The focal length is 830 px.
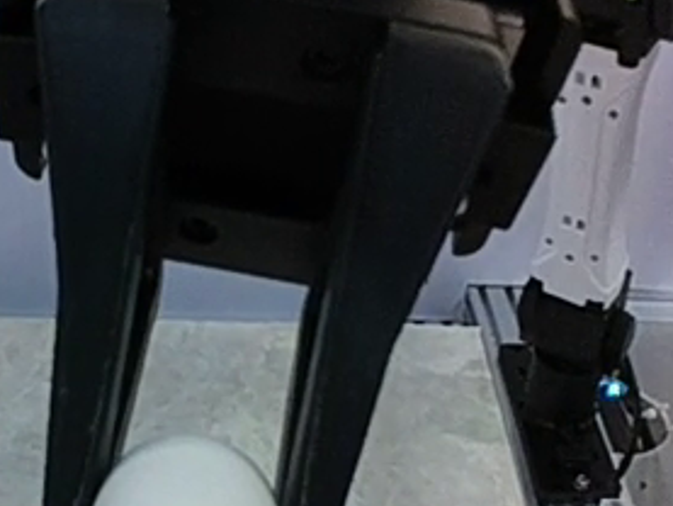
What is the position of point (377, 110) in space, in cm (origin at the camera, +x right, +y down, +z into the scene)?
(0.6, -1.9, 11.1)

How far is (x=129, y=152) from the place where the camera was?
0.105 metres

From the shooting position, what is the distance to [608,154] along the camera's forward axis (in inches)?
19.98

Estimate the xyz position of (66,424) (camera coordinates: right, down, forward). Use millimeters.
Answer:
(-33, 21, 96)

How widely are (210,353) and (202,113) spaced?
628mm

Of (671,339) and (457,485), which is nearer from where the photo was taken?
(457,485)

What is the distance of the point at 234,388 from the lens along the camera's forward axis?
0.705m

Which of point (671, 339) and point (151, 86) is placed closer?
point (151, 86)

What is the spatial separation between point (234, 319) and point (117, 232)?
737 mm

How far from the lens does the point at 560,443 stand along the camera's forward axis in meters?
0.636

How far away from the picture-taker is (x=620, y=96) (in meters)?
0.481

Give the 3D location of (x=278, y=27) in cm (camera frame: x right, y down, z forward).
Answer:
(-0.8, -3.3, 12.0)

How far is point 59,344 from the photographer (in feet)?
0.327

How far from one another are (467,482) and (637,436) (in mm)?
160

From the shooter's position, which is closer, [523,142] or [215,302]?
[523,142]

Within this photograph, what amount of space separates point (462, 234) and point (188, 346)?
614 millimetres

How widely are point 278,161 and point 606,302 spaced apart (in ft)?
1.550

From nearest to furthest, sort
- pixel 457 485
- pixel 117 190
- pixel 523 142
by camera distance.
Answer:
1. pixel 117 190
2. pixel 523 142
3. pixel 457 485

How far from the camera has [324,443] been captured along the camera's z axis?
0.100 metres

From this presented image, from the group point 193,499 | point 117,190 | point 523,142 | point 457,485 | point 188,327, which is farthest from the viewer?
point 188,327

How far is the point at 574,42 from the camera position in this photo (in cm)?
13.6

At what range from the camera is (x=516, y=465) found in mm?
631

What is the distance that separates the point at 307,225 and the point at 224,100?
2.9cm
